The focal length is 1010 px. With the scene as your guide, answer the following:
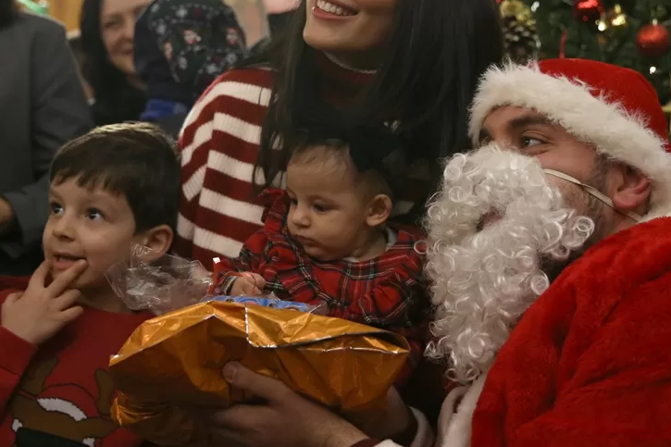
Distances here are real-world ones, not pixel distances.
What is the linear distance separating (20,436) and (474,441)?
2.89 ft

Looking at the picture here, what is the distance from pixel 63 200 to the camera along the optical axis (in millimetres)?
1959

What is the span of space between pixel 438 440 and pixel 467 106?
0.61 m

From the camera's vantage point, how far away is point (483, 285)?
155 centimetres

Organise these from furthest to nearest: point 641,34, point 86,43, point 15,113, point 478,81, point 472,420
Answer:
point 86,43 > point 641,34 > point 15,113 > point 478,81 > point 472,420

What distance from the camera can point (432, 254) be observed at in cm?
166

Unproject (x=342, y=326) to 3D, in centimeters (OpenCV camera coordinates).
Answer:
(1, 14, 141)

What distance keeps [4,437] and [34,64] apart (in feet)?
3.58

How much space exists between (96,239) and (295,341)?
679 millimetres

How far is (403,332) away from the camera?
5.57 ft

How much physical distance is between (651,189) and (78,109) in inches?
61.9

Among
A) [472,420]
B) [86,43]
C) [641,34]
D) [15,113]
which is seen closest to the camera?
[472,420]

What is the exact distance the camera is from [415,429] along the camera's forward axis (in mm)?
1644

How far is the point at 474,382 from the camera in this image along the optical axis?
156cm

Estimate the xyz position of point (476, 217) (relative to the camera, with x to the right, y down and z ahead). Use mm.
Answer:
(226, -9, 1611)

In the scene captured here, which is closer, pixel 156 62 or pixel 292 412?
pixel 292 412

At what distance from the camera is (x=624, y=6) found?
3358 mm

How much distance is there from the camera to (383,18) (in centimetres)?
185

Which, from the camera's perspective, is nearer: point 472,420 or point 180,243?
point 472,420

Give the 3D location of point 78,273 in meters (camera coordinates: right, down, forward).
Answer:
(-0.48, 0.09, 1.92)

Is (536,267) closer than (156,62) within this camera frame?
Yes

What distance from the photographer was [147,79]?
3.16 metres

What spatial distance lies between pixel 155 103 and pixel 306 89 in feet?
4.04
